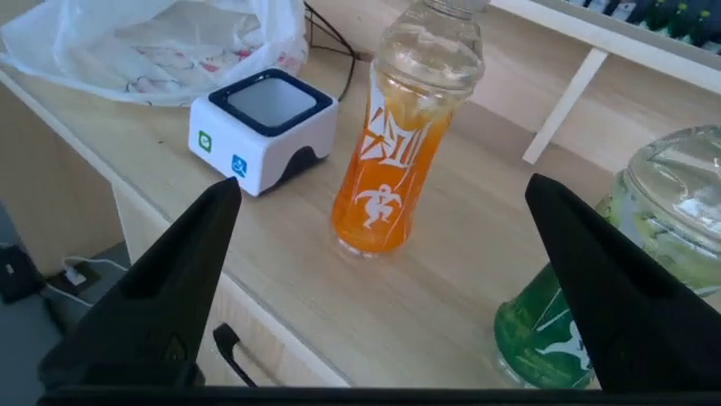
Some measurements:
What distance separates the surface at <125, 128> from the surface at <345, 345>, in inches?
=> Approximately 12.2 in.
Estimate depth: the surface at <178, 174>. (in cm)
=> It's 34.2 cm away.
